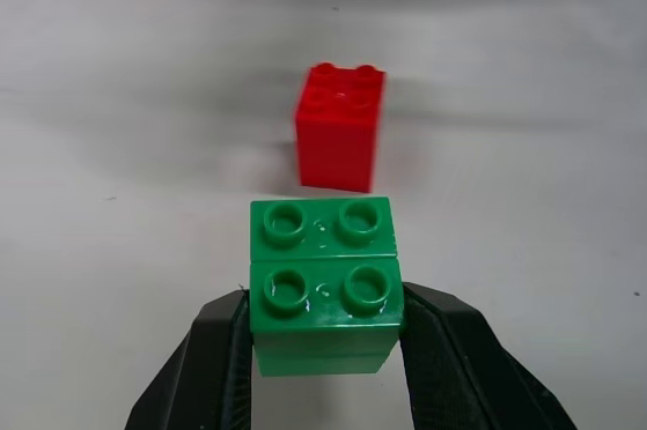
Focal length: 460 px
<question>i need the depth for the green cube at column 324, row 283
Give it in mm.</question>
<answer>95 mm.</answer>
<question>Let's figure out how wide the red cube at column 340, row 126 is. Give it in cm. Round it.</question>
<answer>Approximately 3 cm.</answer>
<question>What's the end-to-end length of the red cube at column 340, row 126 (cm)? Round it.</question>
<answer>I'd guess 5 cm.</answer>
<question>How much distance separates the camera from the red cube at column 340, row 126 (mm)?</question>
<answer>Approximately 165 mm.</answer>
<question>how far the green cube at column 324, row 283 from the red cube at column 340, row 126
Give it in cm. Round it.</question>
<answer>I get 9 cm.</answer>
